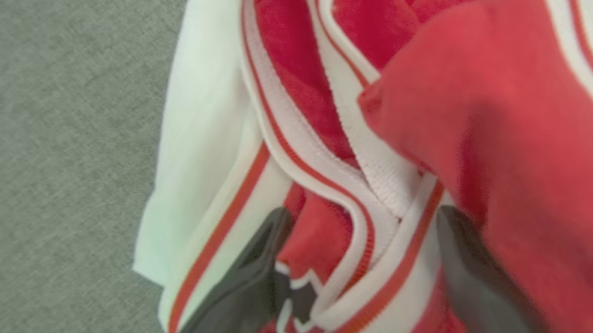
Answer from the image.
**Question:** Guess how far the point at column 7, row 223 is from the lens.
[A] 19 cm [B] 9 cm [C] 13 cm [D] 6 cm
**Answer:** C

**Question:** is the camera less than 31 cm away from the point at column 6, row 218
[A] No [B] Yes
**Answer:** B

**Question:** How far does the point at column 123, row 212 lie from the point of view of this shot?
[A] 13 cm [B] 28 cm
**Answer:** A

**Question:** Tell me how far into the scene the point at column 95, row 67 sits, measured from the camera.
[A] 142 cm [B] 67 cm [C] 31 cm [D] 15 cm
**Answer:** D

**Question:** So how far is the point at column 123, row 212 from the point at column 139, row 5?
[A] 16 cm [B] 34 cm [C] 8 cm [D] 70 cm
**Answer:** C

